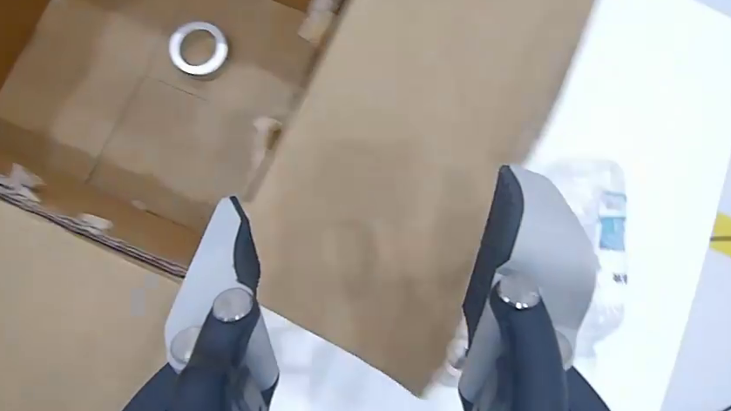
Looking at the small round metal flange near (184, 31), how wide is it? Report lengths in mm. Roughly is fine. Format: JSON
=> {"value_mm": 54}
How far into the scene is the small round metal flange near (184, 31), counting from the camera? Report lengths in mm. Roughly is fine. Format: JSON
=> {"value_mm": 382}
